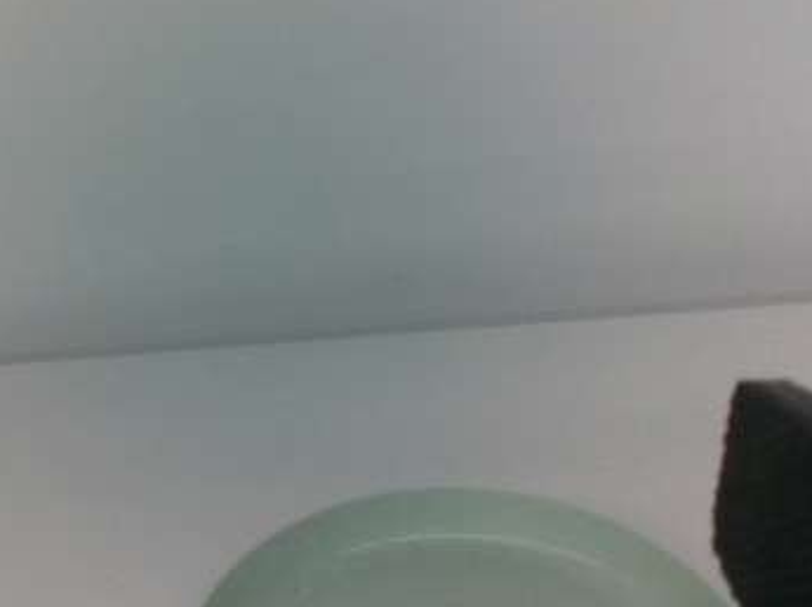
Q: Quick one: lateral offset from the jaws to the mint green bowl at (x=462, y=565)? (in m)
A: right 0.074 metres
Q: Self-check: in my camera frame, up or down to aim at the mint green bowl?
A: down
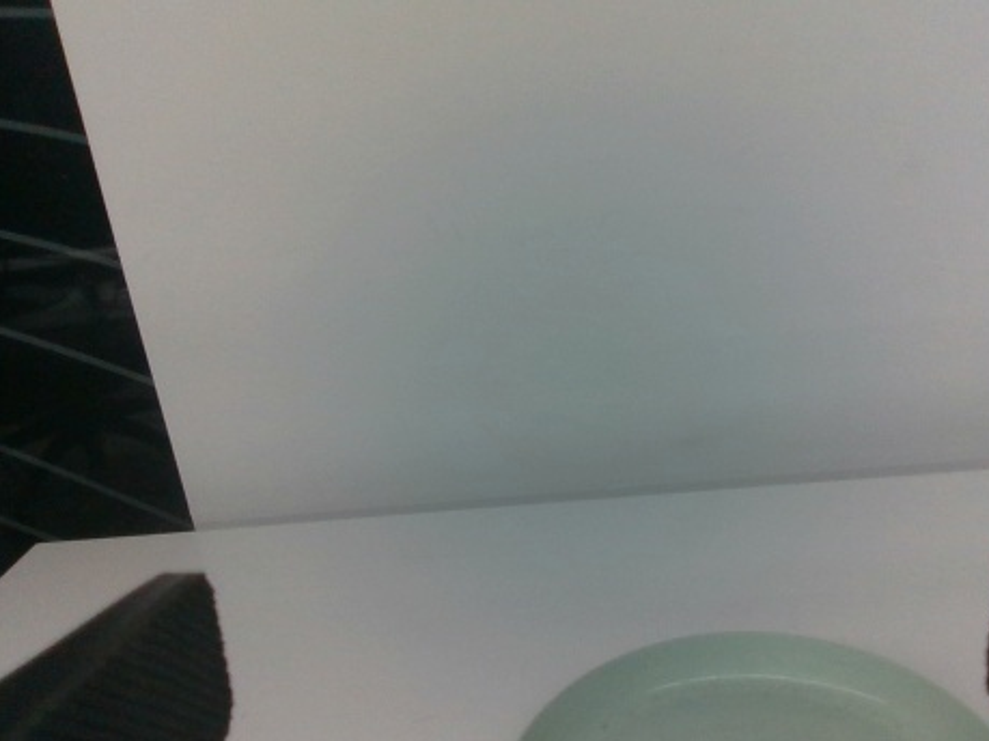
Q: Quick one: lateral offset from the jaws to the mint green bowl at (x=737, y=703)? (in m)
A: right 0.066 metres
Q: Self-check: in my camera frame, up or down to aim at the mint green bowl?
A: down
